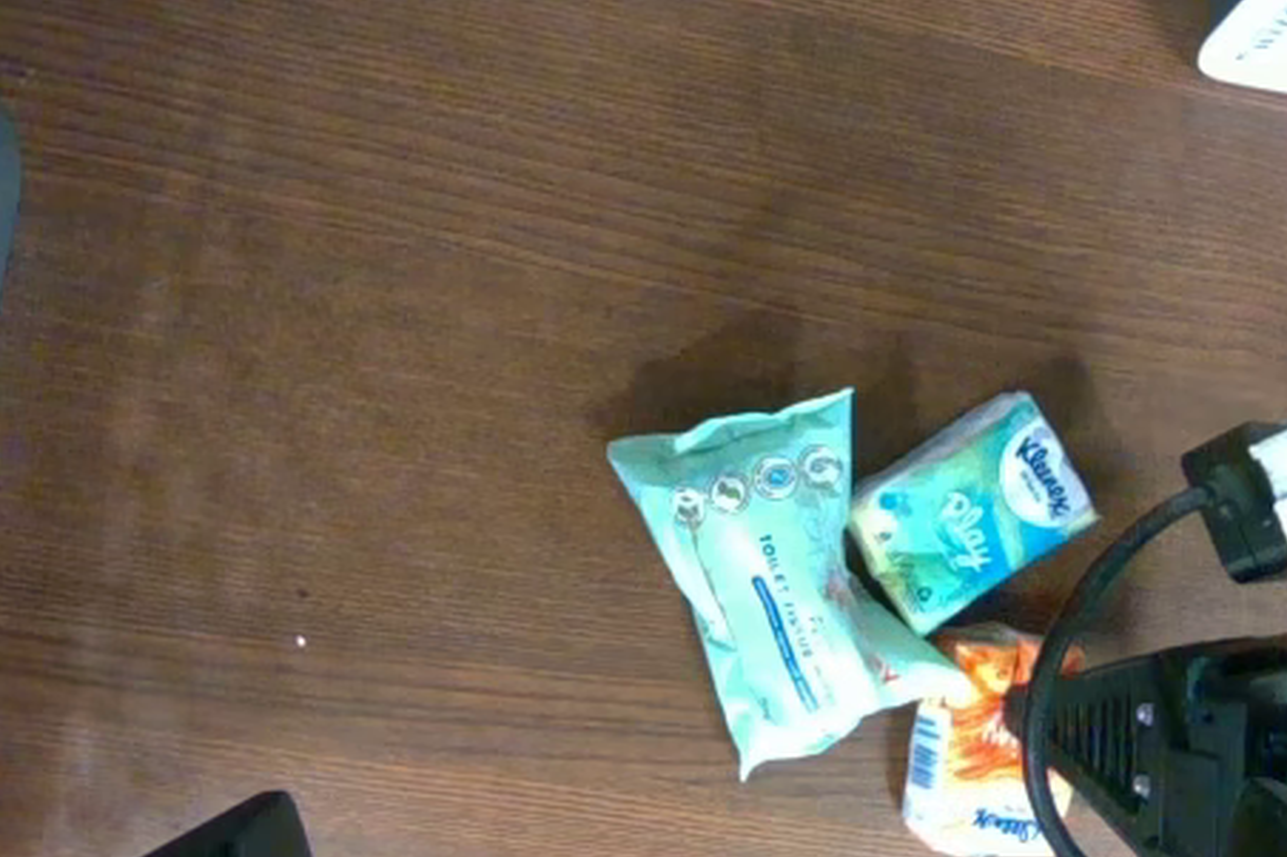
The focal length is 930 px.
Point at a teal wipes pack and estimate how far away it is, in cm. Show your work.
Position in the image: (736, 485)
Opposite edges: (726, 416), (848, 732)
Size in pixels = √((848 - 726)² + (732 - 416)²) = 339 px
True size ≈ 11.0 cm
Distance from the camera = focal length · true size / size in pixels = 930 · 11.0 / 339 = 30.2 cm
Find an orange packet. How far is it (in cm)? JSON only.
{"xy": [972, 821], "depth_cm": 31.7}
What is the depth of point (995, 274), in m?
0.334
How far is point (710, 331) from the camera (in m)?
0.323
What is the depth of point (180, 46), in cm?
29.9
